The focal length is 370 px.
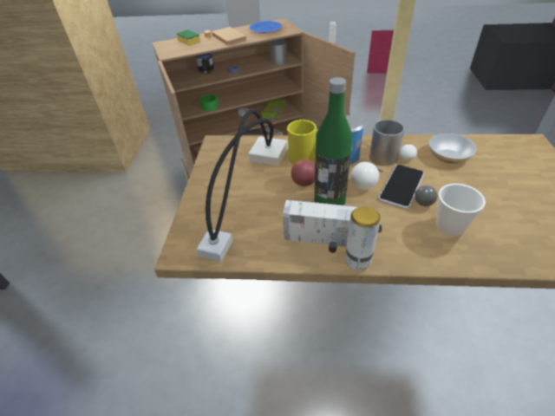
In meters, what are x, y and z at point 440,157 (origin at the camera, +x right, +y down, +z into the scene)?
(0.418, -0.130, 0.942)

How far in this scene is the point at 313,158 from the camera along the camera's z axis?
0.985 metres

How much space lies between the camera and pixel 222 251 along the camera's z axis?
0.760 meters

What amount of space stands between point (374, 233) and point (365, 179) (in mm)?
235

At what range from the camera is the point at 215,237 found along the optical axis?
2.522 feet

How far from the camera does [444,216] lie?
2.492 ft

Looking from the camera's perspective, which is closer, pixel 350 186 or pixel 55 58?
pixel 350 186

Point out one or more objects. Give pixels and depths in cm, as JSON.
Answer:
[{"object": "bowl", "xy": [452, 147], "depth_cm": 100.2}, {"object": "ball", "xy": [426, 195], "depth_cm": 82.2}, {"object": "cup", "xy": [460, 201], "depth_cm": 79.6}]

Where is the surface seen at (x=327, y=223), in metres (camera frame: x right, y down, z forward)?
(0.101, 0.031, 0.740)

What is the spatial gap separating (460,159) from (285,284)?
1047mm

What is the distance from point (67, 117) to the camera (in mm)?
2178

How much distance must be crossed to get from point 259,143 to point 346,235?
1.334 feet

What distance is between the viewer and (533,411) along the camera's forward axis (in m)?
1.309

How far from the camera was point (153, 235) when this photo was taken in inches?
79.53

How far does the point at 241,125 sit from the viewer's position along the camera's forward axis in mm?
754

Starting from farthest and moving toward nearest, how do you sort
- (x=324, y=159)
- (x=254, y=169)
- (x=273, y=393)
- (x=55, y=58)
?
(x=55, y=58), (x=273, y=393), (x=254, y=169), (x=324, y=159)

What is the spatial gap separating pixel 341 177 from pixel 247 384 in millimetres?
1015

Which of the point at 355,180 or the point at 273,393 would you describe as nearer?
the point at 355,180
